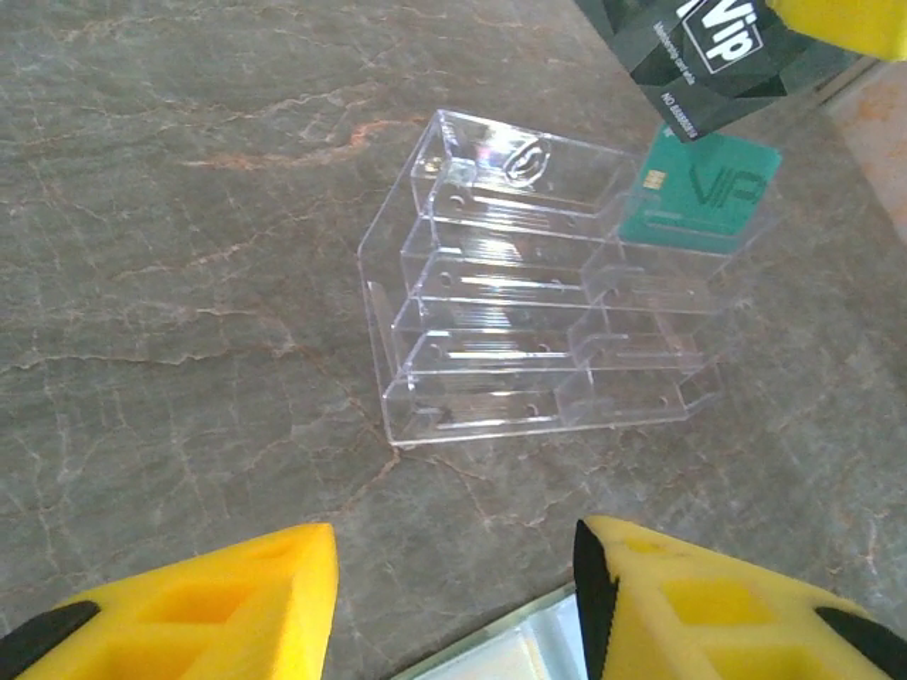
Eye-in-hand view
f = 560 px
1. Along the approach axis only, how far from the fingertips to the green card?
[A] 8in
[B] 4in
[A]
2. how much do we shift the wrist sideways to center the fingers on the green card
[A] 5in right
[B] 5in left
[A]
